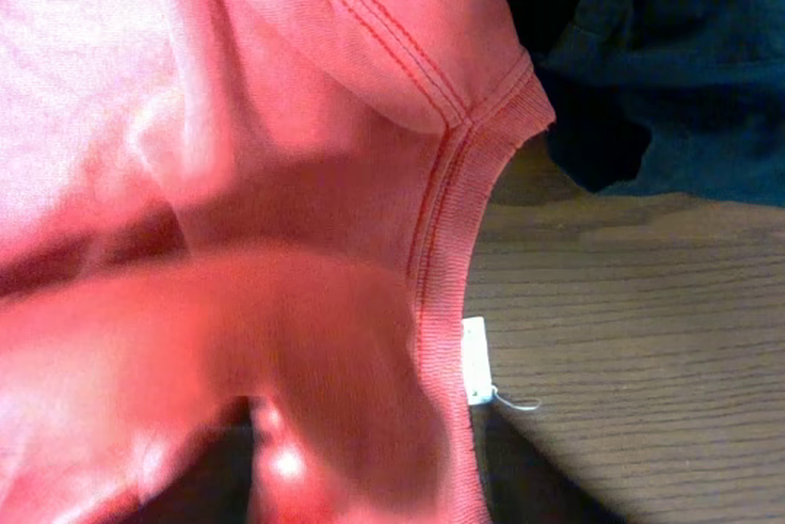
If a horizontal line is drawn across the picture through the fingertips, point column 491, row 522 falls below it.
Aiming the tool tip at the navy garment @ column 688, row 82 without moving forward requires 98 mm right and 61 mm up.
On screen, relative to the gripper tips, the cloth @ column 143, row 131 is higher.
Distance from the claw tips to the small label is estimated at 89 mm.
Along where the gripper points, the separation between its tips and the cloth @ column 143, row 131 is 92 mm.
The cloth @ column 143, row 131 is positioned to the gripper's left.
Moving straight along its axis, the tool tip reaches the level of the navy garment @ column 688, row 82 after 81 mm.
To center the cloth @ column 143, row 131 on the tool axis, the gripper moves 77 mm left and 44 mm up.
